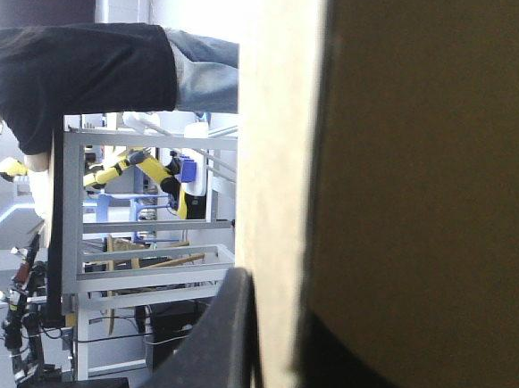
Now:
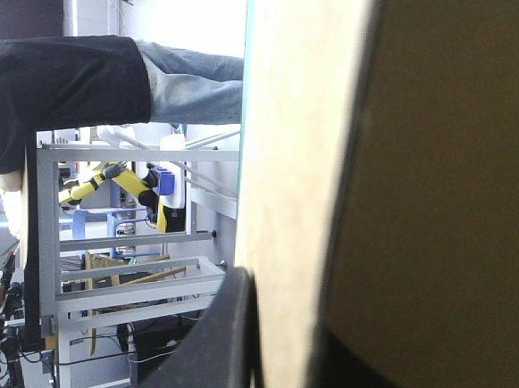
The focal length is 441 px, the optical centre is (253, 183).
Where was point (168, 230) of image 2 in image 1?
[188, 217]
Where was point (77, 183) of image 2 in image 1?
[102, 167]
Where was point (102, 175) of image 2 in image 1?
[126, 161]
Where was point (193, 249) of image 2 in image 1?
[212, 236]
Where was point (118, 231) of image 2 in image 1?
[140, 216]
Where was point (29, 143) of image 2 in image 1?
[58, 126]
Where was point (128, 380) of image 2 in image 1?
[143, 361]
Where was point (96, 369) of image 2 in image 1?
[113, 348]
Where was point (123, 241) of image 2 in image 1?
[145, 226]
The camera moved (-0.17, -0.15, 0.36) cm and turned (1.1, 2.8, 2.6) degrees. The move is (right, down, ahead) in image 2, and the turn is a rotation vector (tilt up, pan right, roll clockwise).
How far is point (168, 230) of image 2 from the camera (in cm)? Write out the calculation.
In image 1: (188, 217)
Lens distortion: small
Corrected for the turn = (188, 217) rotated by (-1.1, -2.8, -2.6) degrees = (168, 229)
Shift in y = 229 - 230 = -1 px, too small to triangulate
Depth by eye ≈ 265.0 cm
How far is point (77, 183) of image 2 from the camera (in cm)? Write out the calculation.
In image 1: (102, 167)
Lens distortion: small
Corrected for the turn = (102, 167) rotated by (-1.1, -2.8, -2.6) degrees = (77, 183)
Shift in x = 77 - 77 = 0 px, too small to triangulate
Depth by eye ≈ 266.9 cm
